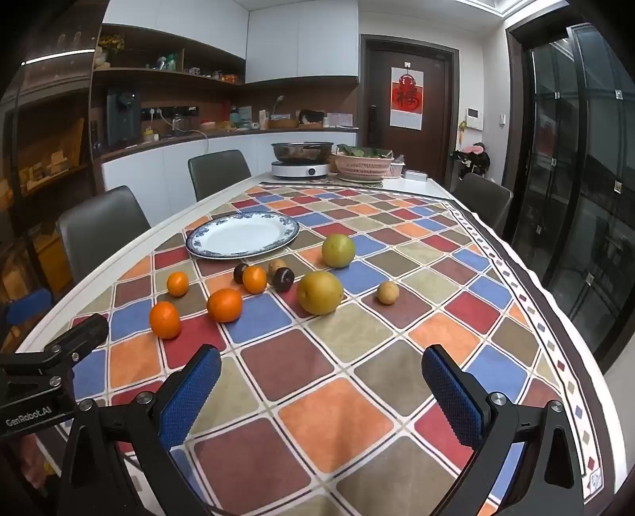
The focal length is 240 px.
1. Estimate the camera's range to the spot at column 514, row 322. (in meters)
Close to 0.251 meters.
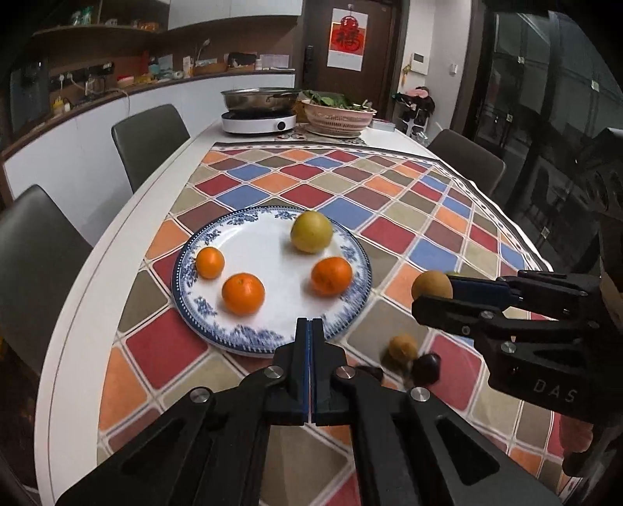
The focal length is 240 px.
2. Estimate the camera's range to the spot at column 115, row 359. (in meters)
Close to 0.163 meters.
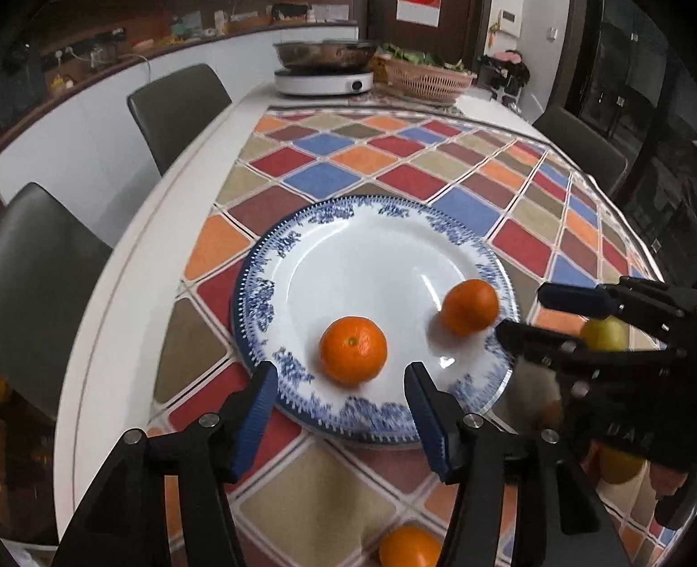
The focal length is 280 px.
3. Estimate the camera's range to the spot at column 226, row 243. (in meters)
Close to 0.238 meters.
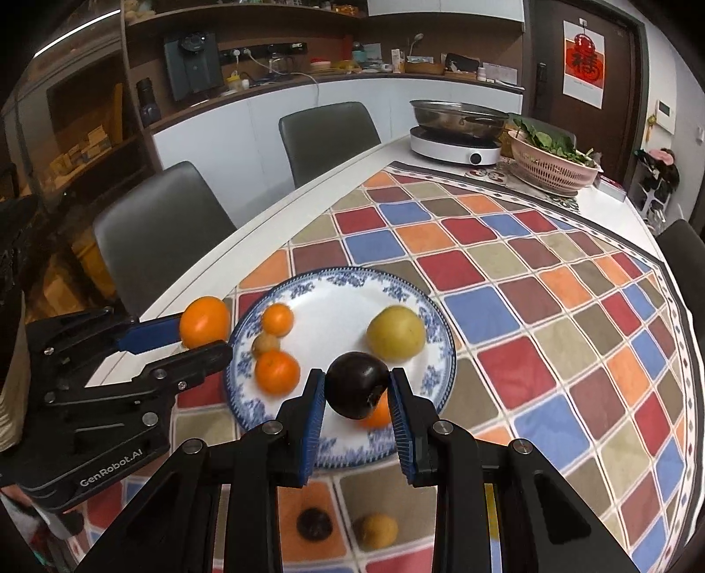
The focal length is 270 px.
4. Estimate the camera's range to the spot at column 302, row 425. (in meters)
Close to 0.076 meters.
